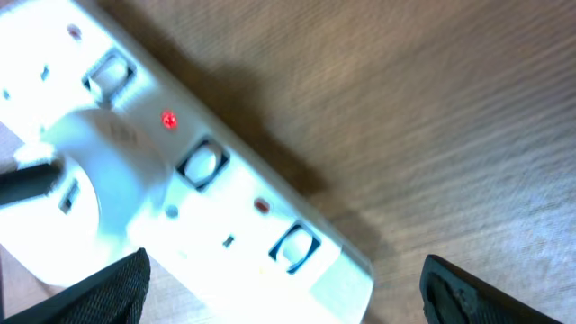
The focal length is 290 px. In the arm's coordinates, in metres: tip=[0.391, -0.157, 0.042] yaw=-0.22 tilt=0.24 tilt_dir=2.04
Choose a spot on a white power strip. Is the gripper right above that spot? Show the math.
White power strip: at (238, 238)
Where the gripper would land: (294, 234)
Error right in the image ≈ -0.023 m
Error up in the image ≈ -0.003 m
Image right, in the arm's axes = (cos(yaw), sin(yaw)) = (cos(-0.22), sin(-0.22)) = (0.976, -0.218)
Image up, in the arm's axes = (-sin(yaw), cos(yaw)) = (0.218, 0.976)
Move = error right · image right + error up · image up = -0.023 · (0.976, -0.218) + (-0.003) · (0.218, 0.976) = (-0.023, 0.002) m
Goal = tip + move = (0.391, -0.157) + (-0.023, 0.002) = (0.368, -0.155) m
Length of the move = √((-0.023)² + 0.002²) = 0.023 m
Lined up (within 0.02 m)? 0.023 ≥ 0.02, so no
